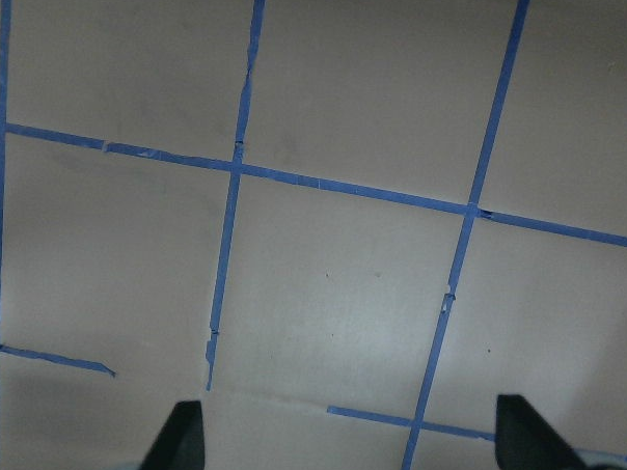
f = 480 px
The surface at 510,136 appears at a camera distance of 47 cm.
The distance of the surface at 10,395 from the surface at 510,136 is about 61 cm.
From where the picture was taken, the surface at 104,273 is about 51 cm away.
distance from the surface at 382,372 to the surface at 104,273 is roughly 32 cm
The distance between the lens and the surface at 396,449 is 55 cm.
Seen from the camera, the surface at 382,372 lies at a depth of 52 cm.
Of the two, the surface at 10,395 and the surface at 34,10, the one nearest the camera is the surface at 34,10.
